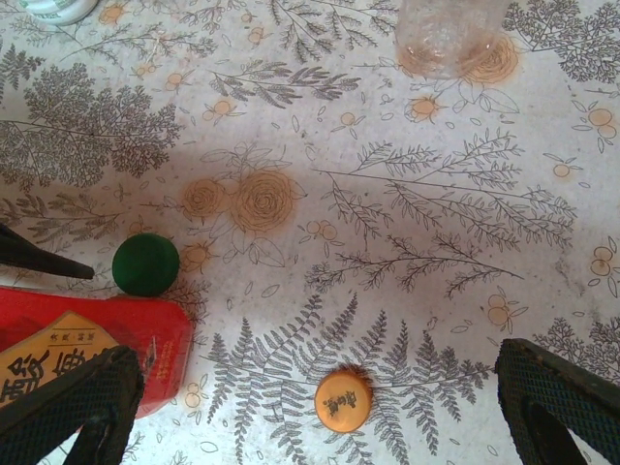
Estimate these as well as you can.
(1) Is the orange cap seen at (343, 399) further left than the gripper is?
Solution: No
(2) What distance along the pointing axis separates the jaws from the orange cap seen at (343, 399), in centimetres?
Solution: 6.4 centimetres
